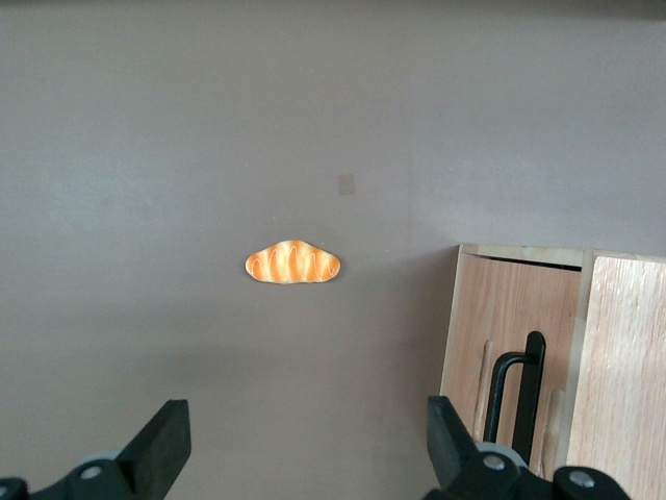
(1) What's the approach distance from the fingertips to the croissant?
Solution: ~41.1 cm
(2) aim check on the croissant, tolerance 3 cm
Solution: no
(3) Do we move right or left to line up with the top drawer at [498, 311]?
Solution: right
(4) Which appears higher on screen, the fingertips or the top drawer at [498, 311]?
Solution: the top drawer at [498, 311]
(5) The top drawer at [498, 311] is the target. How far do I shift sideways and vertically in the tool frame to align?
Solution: 19.2 cm right, 5.4 cm down
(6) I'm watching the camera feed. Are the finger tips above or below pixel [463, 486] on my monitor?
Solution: above
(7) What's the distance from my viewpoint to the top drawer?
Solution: ~44.0 cm
